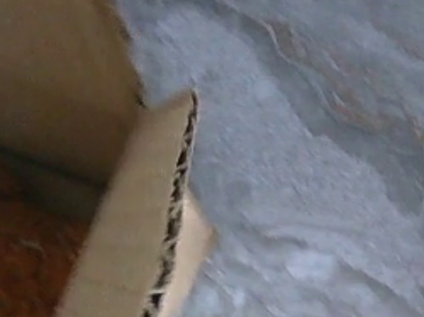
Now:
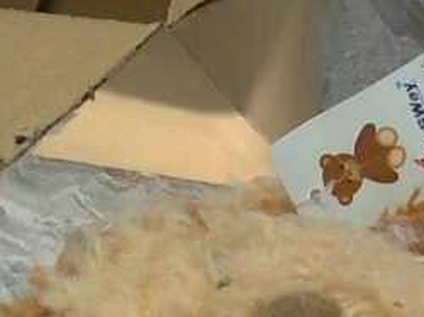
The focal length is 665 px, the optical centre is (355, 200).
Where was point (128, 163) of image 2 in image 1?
hidden
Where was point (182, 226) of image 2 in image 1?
moved
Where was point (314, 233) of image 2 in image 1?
moved
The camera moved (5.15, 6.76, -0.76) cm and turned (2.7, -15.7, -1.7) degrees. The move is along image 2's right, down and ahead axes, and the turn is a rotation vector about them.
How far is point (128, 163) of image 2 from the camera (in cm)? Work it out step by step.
In image 1: hidden, so can't triangulate
Depth by eye ~ 31.8 cm
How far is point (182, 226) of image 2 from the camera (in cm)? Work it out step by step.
In image 1: it moved, so can't triangulate
Depth by eye ~ 10.7 cm
